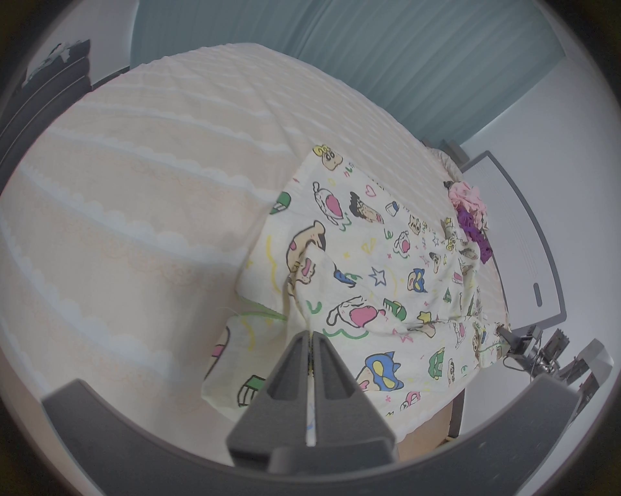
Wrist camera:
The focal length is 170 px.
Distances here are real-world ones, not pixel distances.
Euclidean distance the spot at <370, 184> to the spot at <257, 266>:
0.221 m
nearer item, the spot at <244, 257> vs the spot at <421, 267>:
The spot at <244, 257>
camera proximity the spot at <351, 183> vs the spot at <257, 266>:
The spot at <257, 266>
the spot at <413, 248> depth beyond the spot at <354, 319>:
0.136 m
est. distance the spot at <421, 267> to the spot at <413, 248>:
0.034 m
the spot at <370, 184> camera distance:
0.250 m
